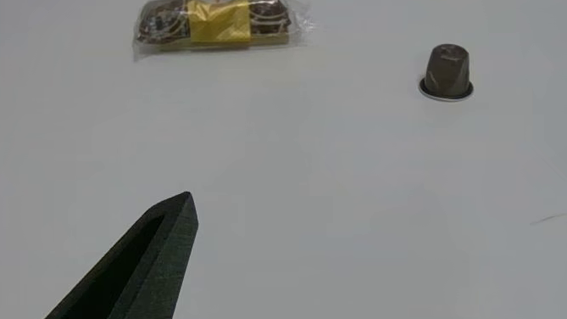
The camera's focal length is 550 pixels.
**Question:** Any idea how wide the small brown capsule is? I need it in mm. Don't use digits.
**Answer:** twenty-eight millimetres

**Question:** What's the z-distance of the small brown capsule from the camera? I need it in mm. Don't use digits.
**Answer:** three hundred forty-three millimetres

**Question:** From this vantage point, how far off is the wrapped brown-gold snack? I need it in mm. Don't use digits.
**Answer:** three hundred eighty-two millimetres

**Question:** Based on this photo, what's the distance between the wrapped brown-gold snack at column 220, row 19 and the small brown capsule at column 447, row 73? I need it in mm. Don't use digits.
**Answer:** one hundred sixty-four millimetres

